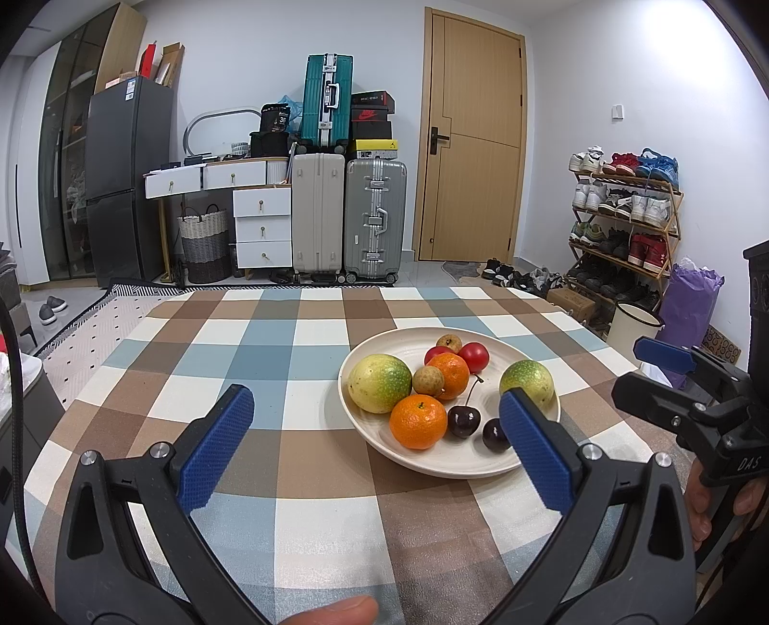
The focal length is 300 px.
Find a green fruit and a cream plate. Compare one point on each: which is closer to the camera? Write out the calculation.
Green fruit: at (380, 381), depth ≈ 24.9 cm
Cream plate: at (452, 456), depth ≈ 22.1 cm
Depths: 22.1 < 24.9
Answer: cream plate
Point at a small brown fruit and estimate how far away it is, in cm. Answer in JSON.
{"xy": [428, 378], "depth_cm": 25.2}
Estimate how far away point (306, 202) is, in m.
1.788
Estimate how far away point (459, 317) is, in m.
0.490
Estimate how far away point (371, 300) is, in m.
0.535
